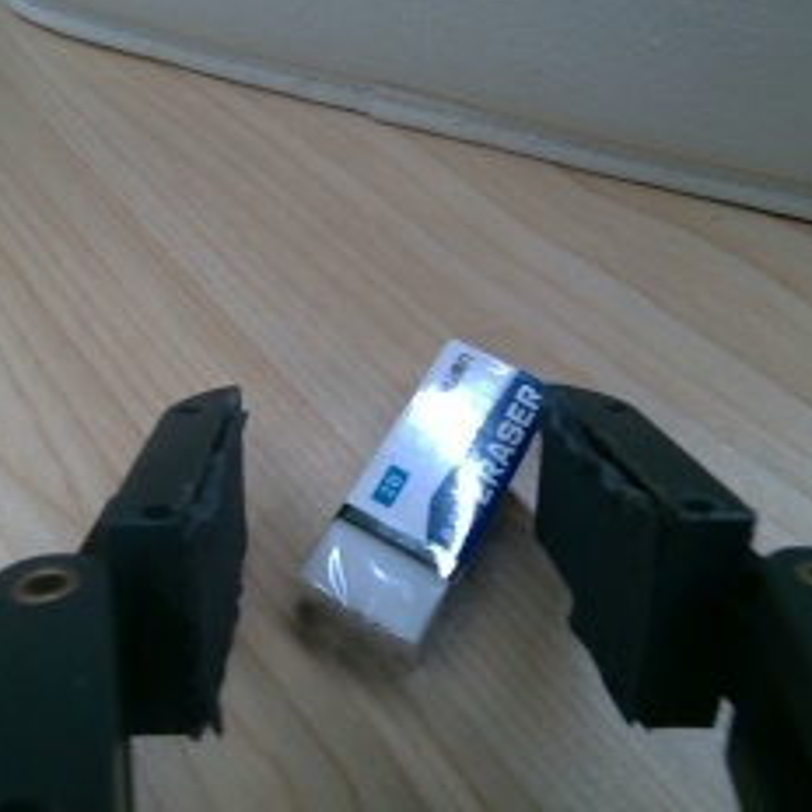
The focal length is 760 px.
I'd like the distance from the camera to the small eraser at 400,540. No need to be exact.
It's 10 centimeters away.
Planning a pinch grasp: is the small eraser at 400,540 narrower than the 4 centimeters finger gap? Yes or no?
yes
